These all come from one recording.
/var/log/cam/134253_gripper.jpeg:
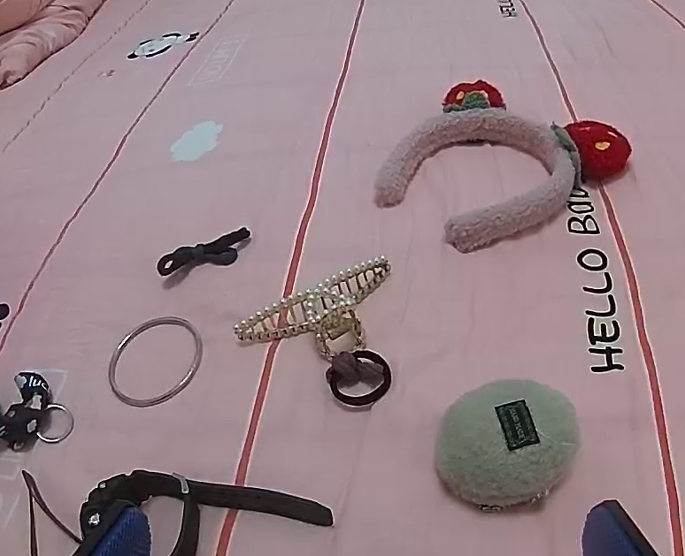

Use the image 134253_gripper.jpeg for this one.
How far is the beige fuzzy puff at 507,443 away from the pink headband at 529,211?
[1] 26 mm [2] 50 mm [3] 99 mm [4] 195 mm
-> 4
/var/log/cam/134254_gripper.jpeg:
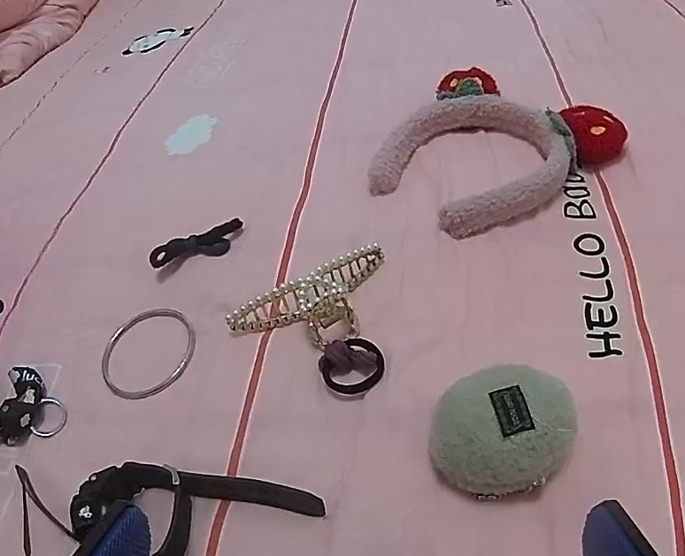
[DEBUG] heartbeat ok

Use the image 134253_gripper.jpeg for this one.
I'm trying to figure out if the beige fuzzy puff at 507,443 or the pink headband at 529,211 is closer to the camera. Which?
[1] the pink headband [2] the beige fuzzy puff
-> 2
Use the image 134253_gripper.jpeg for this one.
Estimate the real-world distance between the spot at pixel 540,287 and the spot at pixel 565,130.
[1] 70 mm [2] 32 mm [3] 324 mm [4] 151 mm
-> 4
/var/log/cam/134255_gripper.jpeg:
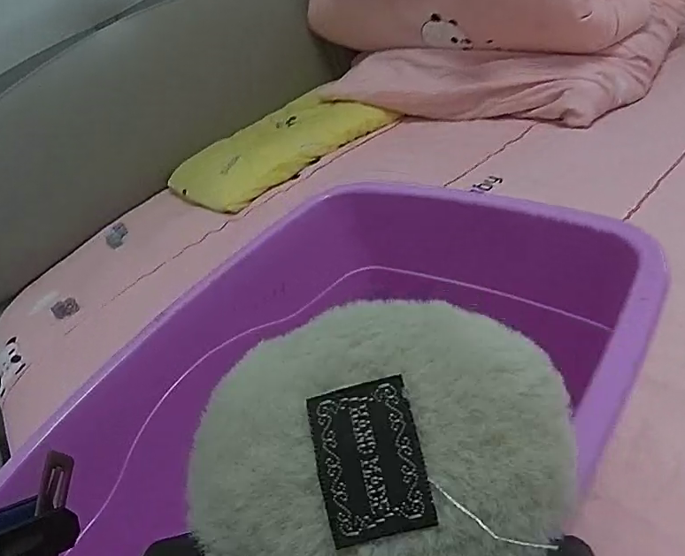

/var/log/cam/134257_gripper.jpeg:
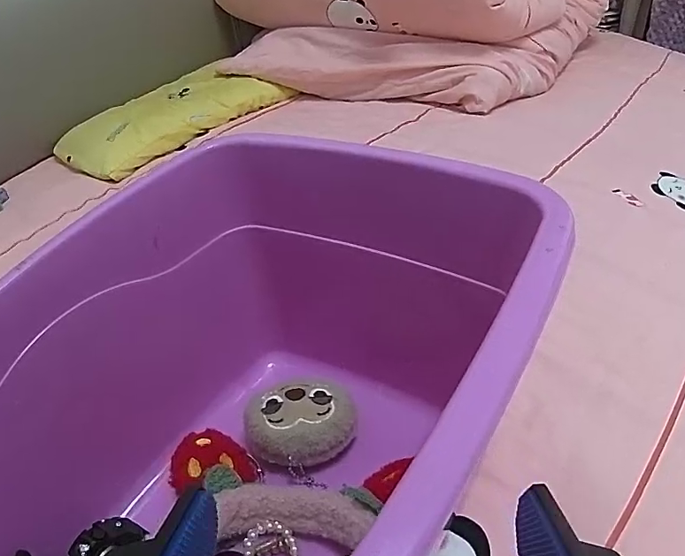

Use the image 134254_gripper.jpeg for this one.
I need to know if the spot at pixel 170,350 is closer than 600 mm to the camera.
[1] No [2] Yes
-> 2
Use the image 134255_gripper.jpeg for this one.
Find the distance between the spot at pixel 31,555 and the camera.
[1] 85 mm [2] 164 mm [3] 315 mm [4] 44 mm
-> 2
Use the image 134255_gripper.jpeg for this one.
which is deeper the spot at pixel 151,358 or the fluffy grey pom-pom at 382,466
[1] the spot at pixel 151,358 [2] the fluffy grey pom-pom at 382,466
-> 1
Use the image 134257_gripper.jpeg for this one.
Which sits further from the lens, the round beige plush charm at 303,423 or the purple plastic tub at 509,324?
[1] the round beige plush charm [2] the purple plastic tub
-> 1
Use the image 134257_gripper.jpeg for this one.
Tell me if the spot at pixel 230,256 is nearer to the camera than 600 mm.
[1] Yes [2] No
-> 1
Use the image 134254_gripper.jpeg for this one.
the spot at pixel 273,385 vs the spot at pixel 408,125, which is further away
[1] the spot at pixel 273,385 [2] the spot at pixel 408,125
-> 2
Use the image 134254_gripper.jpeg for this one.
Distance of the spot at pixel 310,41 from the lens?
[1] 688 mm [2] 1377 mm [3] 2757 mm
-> 1
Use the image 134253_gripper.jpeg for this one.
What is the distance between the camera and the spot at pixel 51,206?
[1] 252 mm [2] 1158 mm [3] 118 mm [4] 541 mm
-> 4
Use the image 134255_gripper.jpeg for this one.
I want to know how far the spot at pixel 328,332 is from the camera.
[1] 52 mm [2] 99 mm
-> 2
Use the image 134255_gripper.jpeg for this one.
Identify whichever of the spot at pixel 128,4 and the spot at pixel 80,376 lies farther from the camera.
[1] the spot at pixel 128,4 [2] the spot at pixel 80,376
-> 1
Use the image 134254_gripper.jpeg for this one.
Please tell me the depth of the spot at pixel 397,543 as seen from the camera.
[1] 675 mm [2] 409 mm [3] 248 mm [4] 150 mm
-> 3
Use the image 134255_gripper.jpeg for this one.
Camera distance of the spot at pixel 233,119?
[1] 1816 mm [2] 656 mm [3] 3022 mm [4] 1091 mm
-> 4
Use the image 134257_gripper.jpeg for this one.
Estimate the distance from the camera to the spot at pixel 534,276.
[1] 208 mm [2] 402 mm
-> 1
